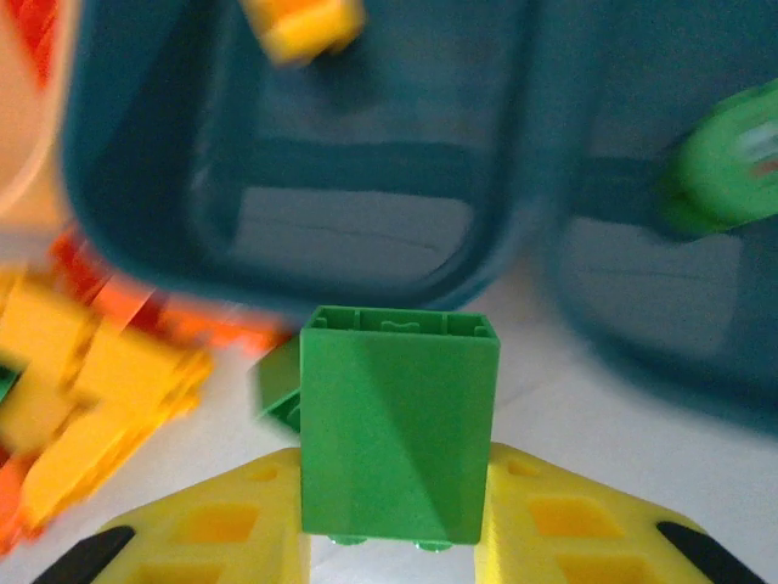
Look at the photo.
Quick check: width of the green lego at column 398, row 386? (in centimetres)
about 3.0 centimetres
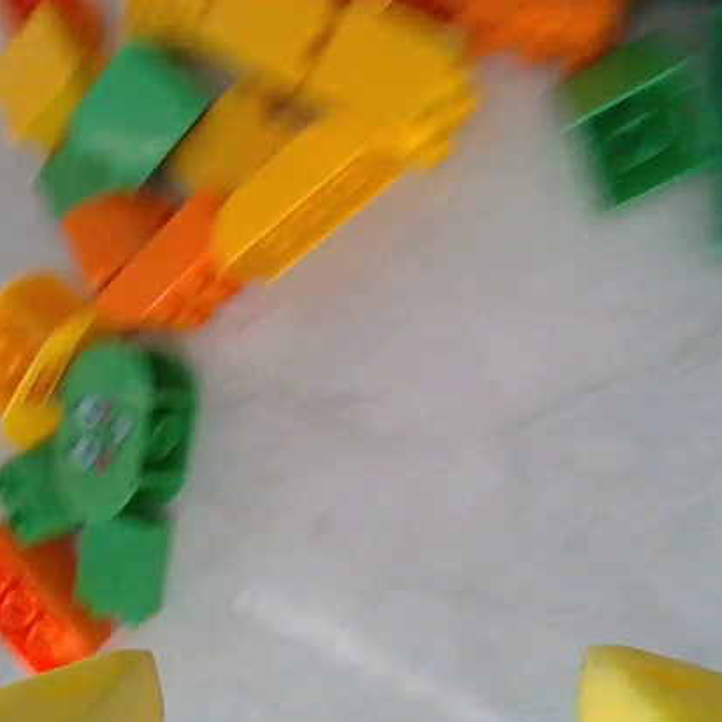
Quick check: width of the red-orange lego at column 108, row 229? (in centimetres)
about 3.7 centimetres
